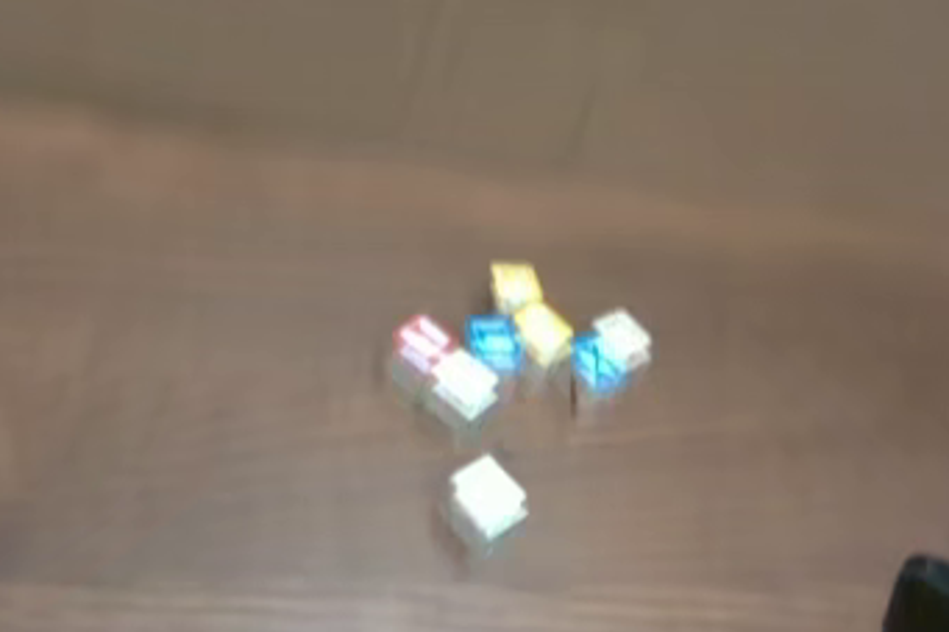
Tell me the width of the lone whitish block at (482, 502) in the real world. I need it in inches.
1.6
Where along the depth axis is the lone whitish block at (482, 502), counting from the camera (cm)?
45.5
